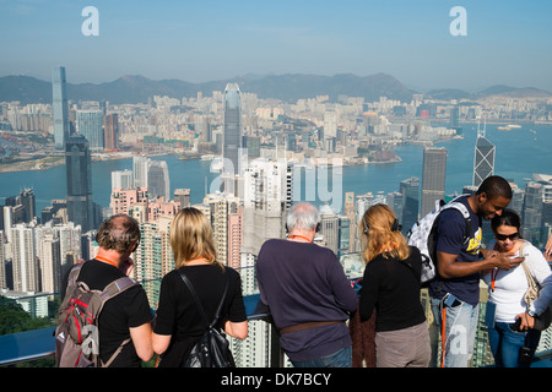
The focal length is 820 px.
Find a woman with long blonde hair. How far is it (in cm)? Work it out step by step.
Position in the image: (393, 292)
Endpoints: (377, 205), (406, 366)
Size in pixels = √((406 − 377)² + (366 − 205)²) = 164 px
Real size ≈ 88.8 cm
Depth = focal length × real size ÷ size in pixels = 820 × 88.8 ÷ 164 = 444.0 cm
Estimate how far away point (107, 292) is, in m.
3.959
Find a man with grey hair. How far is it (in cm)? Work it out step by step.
Position in the image: (307, 294)
Endpoints: (290, 210), (325, 366)
Size in pixels = √((325 − 290)² + (366 − 210)²) = 160 px
Real size ≈ 84.1 cm
Depth = focal length × real size ÷ size in pixels = 820 × 84.1 ÷ 160 = 431.0 cm
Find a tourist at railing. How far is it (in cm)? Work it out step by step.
Position in the image: (464, 270)
Endpoints: (444, 365), (486, 179)
Size in pixels = √((486 − 444)² + (365 − 179)²) = 191 px
Real size ≈ 110.3 cm
Depth = focal length × real size ÷ size in pixels = 820 × 110.3 ÷ 191 = 473.5 cm
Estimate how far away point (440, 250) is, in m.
4.638
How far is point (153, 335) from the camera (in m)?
4.048
